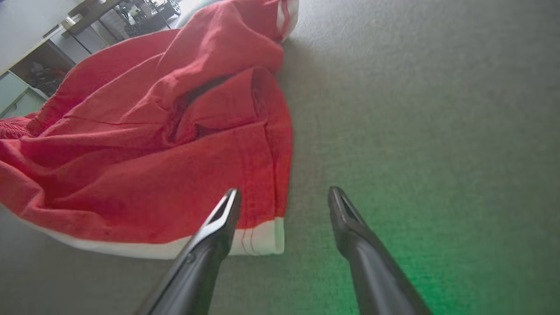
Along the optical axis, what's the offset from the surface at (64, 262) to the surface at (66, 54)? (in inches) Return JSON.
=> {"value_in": 65.2}
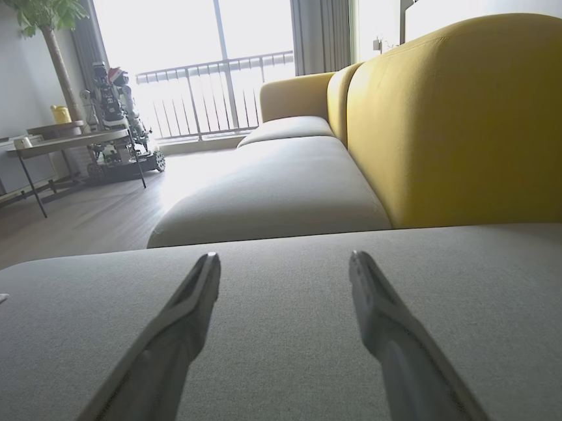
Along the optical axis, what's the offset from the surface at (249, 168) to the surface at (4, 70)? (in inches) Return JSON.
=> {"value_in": 55.7}
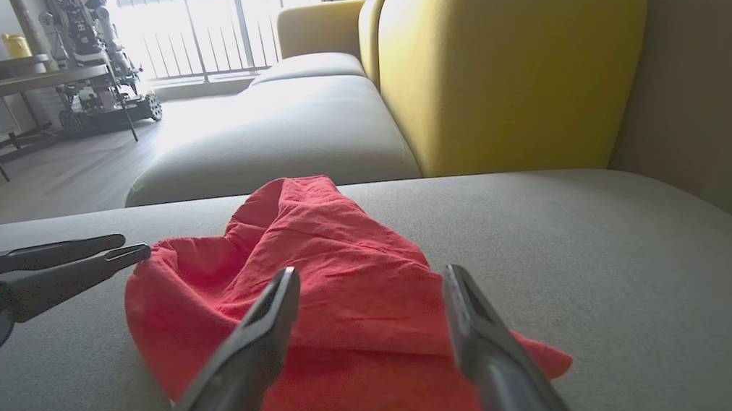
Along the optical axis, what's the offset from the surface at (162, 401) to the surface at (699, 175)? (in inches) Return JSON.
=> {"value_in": 8.8}
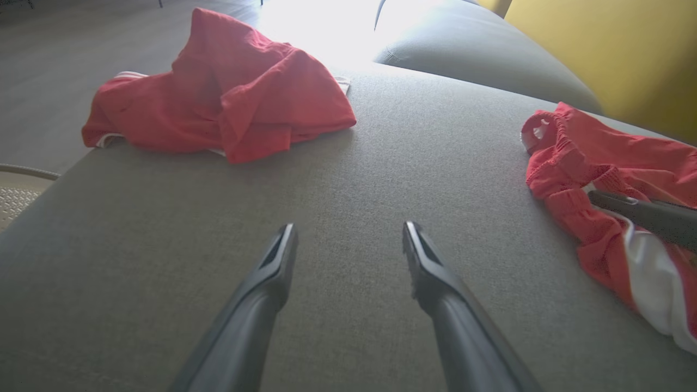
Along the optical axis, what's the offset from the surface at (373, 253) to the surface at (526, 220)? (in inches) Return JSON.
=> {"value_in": 1.2}
